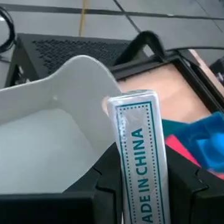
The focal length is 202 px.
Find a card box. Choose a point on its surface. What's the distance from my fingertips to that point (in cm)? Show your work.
Where the fingertips would meet: pixel (137, 149), depth ~ 11.0 cm
Card box: pixel (140, 187), depth ~ 7.4 cm
Forward = object depth - fingertip depth = 7.4 - 11.0 = -3.6 cm
Right of the fingertips ~ -0.2 cm
Down from the fingertips ~ 0.8 cm
Straight-line distance = sqrt(forward**2 + right**2 + down**2) = sqrt((-3.6)**2 + (-0.2)**2 + 0.8**2) = 3.7 cm
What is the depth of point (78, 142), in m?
0.22
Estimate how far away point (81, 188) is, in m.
0.06
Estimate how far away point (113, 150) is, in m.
0.09
